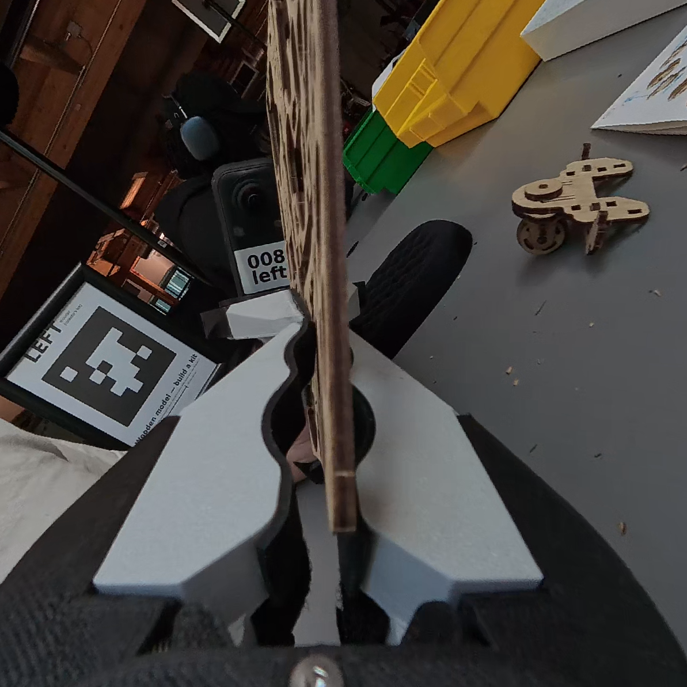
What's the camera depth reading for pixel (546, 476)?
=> approximately 15 centimetres
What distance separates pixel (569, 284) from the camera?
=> approximately 20 centimetres
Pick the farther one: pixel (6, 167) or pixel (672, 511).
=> pixel (6, 167)
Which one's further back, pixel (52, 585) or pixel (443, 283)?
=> pixel (443, 283)
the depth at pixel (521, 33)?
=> approximately 43 centimetres
